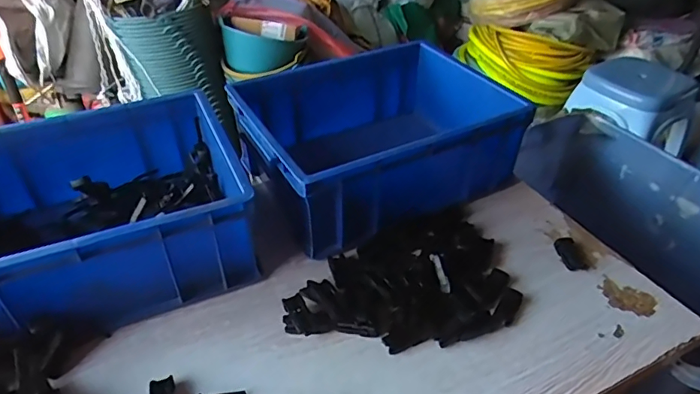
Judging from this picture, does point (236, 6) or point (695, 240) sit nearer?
point (695, 240)

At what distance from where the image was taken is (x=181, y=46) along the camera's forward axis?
58.24 inches

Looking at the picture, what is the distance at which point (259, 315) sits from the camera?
21.44 inches

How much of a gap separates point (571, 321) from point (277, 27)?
131.0cm

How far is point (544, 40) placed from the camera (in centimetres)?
176.5

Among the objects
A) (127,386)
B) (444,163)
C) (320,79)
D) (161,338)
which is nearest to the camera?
(127,386)

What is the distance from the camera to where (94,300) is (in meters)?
0.501

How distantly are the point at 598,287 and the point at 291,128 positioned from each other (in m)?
0.469

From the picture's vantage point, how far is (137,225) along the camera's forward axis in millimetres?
470

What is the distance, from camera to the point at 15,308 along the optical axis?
0.465m

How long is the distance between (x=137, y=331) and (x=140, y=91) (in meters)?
1.220

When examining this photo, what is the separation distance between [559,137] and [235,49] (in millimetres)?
1039

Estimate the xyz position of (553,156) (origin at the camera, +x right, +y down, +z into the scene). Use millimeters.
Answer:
(403, -80, 992)

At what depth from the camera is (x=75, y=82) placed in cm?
162.9

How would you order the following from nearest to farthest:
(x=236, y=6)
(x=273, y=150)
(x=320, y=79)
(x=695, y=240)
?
(x=273, y=150), (x=320, y=79), (x=695, y=240), (x=236, y=6)

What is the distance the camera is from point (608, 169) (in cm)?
95.5

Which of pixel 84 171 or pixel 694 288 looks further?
pixel 694 288

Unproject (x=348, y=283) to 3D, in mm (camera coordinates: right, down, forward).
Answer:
(-1, 95, 555)

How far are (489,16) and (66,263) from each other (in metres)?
1.759

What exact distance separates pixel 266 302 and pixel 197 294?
0.249 ft

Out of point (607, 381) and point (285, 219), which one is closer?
point (607, 381)

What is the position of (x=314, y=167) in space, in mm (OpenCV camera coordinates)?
(-58, -48, 818)

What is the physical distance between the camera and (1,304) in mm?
454
